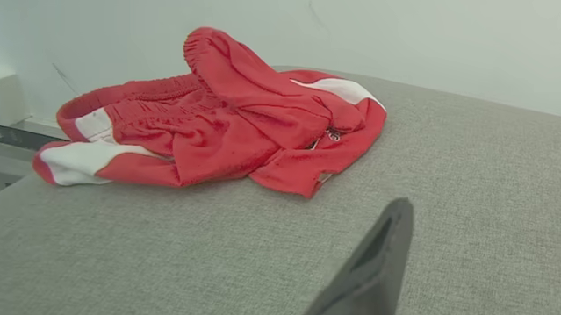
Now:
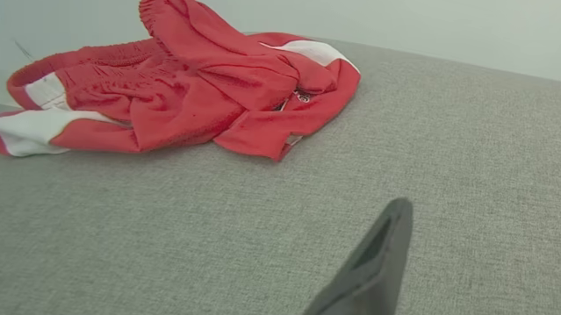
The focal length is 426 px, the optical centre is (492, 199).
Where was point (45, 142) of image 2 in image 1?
[91, 174]
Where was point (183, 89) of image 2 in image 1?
[223, 127]
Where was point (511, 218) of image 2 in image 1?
[530, 260]
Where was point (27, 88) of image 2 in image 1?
[77, 121]
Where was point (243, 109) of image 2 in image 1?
[278, 147]
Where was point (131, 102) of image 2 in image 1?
[173, 137]
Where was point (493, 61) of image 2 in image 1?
[510, 97]
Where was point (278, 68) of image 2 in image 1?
[313, 109]
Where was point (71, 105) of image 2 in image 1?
[117, 139]
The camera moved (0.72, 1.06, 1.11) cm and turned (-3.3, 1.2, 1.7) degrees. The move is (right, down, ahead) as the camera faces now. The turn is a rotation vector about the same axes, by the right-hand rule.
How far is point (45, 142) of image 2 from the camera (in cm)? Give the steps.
Match in image 1: (91, 174)
Lens distortion: too large to triangulate
Depth ≈ 23.6 cm
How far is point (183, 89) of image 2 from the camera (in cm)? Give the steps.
Match in image 1: (223, 127)
Lens distortion: too large to triangulate
Depth ≈ 27.8 cm
